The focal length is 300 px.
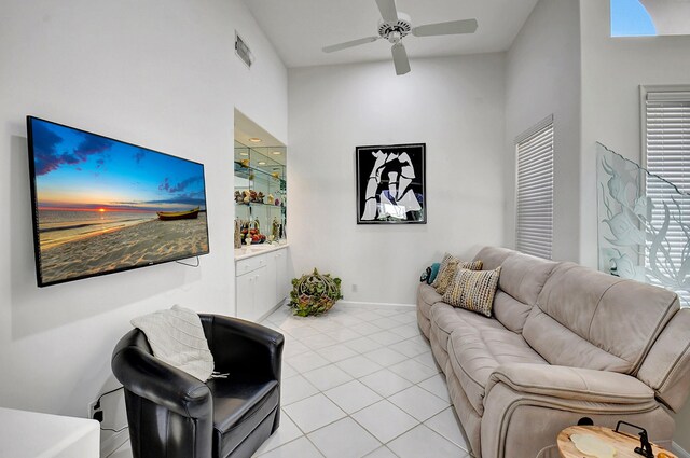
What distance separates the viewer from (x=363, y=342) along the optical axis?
3330mm

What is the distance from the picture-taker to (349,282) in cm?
464

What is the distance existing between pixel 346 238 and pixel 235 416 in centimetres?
330

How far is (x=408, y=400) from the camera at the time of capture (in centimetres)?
226

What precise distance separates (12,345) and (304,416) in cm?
161

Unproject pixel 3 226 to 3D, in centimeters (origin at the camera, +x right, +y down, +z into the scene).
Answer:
(-139, -1, 121)

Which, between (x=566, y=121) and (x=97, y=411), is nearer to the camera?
(x=97, y=411)

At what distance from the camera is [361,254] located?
15.1 ft

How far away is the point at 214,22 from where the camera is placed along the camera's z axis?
2703 millimetres

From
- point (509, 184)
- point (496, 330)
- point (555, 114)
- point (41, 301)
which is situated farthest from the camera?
point (509, 184)

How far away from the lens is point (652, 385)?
1.31 metres

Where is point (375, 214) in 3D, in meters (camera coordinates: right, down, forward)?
(0.46, -0.21, 4.51)

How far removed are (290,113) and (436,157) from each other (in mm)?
2359

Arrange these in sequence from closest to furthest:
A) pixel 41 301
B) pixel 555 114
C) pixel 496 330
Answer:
pixel 41 301
pixel 496 330
pixel 555 114

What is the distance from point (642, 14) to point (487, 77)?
6.36ft

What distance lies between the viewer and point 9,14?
1.23 meters

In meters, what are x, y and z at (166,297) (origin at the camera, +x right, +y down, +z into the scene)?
(-1.28, 0.49, 2.14)

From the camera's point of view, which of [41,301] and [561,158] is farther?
[561,158]

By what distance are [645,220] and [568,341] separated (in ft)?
3.34

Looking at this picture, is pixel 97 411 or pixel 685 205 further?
pixel 685 205

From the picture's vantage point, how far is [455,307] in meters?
3.00

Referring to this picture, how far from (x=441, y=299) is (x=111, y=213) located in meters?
2.95

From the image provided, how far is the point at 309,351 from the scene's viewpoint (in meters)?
3.08
